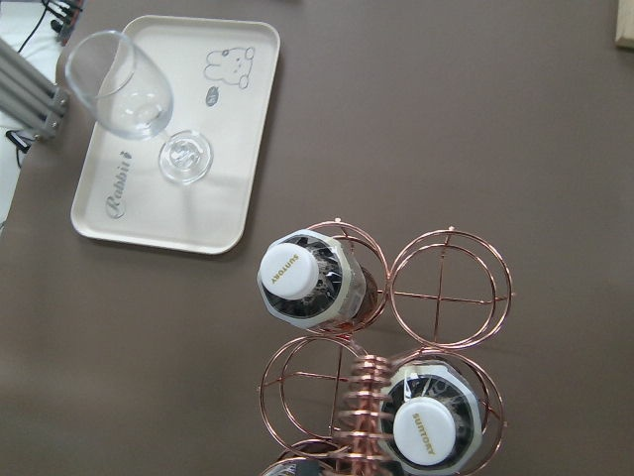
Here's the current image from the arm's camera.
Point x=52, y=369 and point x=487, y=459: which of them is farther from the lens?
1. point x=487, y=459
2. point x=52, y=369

2

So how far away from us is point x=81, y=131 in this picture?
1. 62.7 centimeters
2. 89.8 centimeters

1

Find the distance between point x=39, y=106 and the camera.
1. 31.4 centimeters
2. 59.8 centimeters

2

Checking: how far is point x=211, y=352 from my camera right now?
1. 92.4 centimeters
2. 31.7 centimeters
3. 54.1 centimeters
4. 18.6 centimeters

3

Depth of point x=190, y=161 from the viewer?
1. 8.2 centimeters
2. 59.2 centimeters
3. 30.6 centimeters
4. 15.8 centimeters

2

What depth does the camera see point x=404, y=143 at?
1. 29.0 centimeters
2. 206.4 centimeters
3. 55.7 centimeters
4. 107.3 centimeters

3

